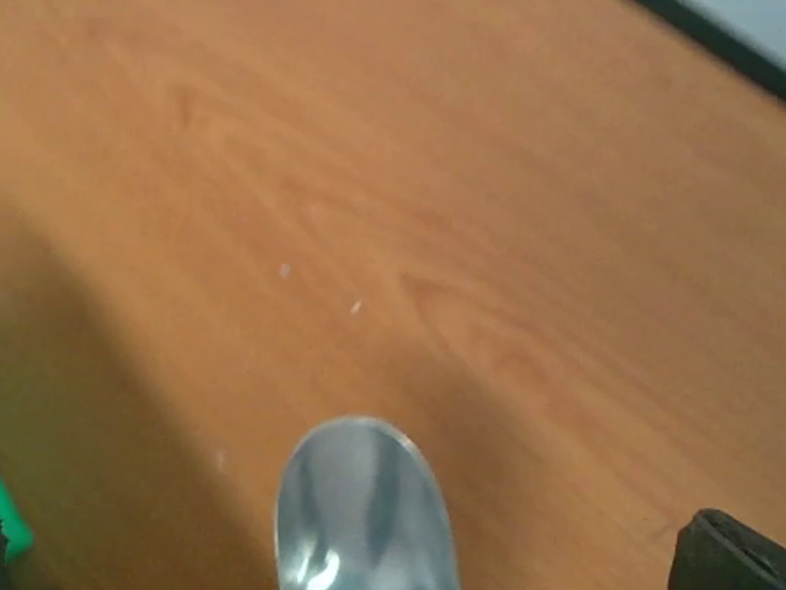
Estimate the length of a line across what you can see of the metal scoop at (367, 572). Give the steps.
Real span ≈ 5.8 cm
Opposite edges: (281, 583), (456, 561)
Span in pixels = √((456 − 281)² + (583 − 561)²) = 176 px
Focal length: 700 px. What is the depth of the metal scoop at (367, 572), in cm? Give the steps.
Distance from the camera = focal length × real span ÷ span in pixels = 700 × 5.8 ÷ 176 = 23.1 cm
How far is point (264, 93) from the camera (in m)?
0.34
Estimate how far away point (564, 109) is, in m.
0.34
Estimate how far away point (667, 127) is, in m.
0.33
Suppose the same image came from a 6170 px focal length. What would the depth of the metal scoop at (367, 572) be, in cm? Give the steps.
Distance from the camera = focal length × real span ÷ span in pixels = 6170 × 5.8 ÷ 176 = 203.3 cm
